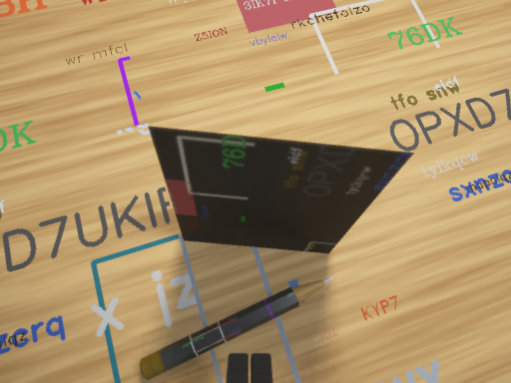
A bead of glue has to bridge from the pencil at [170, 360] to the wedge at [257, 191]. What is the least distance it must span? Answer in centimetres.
1.4
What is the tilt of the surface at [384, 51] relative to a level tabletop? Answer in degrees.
0
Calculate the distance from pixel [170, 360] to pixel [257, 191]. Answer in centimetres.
9.7
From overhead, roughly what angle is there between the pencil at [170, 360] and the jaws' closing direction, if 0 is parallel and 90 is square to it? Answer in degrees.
25
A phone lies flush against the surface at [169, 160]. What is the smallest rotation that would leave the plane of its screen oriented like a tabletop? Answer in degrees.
79
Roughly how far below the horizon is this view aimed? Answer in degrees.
73
